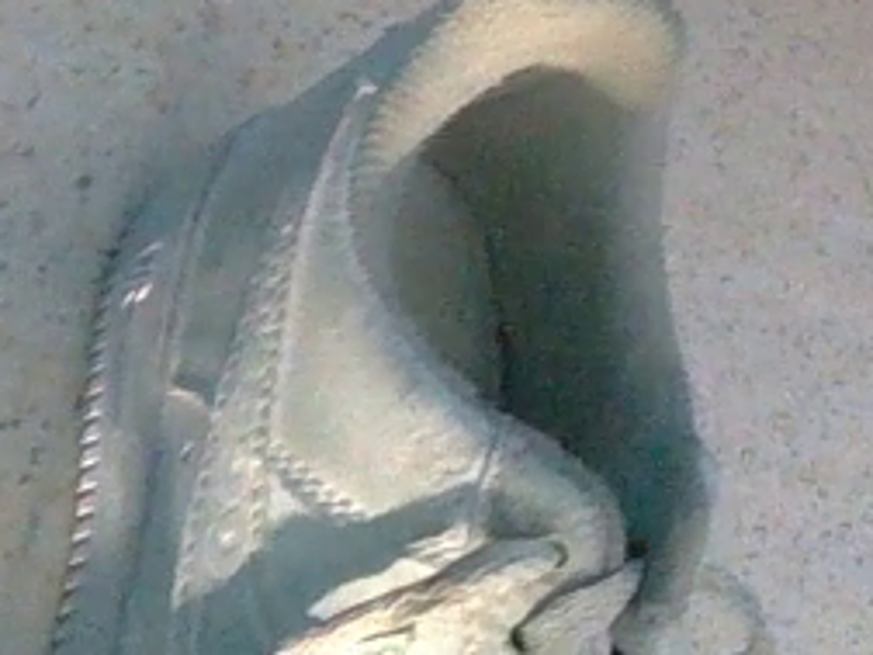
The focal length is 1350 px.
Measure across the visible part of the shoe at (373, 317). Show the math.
Physical span ~ 11.5 cm
Opposite edges: (100, 303), (674, 334)
Span in the image = sqrt((674 - 100)**2 + (334 - 303)**2) = 575 px
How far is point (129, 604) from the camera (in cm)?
22.0
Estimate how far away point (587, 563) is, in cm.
19.3
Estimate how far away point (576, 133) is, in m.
0.252
